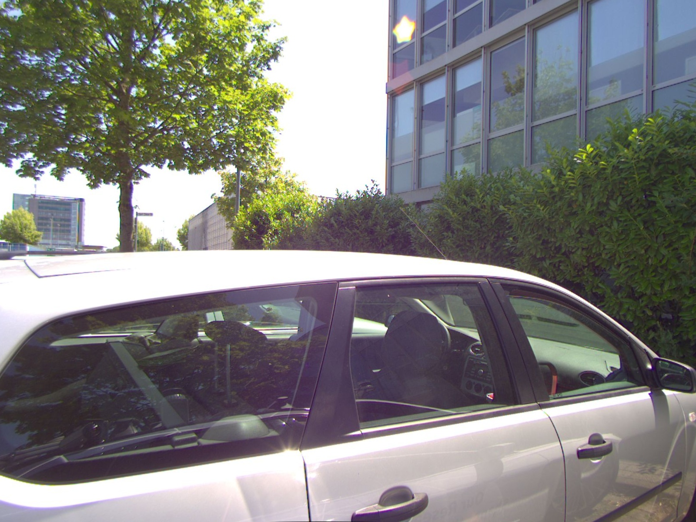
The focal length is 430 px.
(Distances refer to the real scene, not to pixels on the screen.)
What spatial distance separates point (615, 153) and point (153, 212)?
16.5m

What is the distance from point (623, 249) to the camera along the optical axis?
4.90 m

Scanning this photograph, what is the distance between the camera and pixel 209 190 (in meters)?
19.3

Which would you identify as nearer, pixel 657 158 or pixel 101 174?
pixel 657 158

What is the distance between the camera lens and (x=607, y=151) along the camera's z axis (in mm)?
5079

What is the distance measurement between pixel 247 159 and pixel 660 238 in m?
7.31

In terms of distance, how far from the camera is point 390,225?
9.10 m

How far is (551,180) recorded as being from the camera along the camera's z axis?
549 cm

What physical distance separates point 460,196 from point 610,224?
3.02 m

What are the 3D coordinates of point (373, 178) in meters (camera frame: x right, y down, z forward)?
(0.62, -2.03, 10.96)

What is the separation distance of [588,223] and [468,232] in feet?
7.42

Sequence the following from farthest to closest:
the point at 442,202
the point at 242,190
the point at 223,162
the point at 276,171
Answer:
the point at 242,190 > the point at 276,171 > the point at 223,162 > the point at 442,202

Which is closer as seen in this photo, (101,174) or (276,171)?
(101,174)

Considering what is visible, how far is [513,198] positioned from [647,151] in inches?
67.9

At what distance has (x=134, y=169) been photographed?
8.97 meters

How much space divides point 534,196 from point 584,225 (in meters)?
0.77

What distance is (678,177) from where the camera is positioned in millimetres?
4504

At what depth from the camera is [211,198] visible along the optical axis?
64.3 feet

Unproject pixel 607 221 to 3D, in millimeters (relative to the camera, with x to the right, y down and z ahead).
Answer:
(2885, -422, 4947)

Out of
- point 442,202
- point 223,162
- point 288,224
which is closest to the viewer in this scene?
point 442,202

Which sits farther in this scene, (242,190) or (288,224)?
(242,190)

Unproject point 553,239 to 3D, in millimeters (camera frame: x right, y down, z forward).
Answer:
(2558, -254, 5509)

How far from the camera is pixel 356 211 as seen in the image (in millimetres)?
8969
